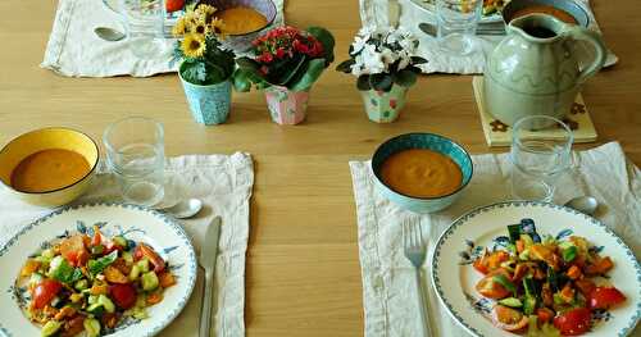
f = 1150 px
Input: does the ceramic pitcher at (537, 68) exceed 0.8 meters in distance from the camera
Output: Yes.
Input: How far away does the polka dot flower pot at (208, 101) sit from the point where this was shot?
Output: ~1.84 meters.
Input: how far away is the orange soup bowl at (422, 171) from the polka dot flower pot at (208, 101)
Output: ~0.37 meters.
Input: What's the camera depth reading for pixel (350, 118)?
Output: ~1.90 meters.
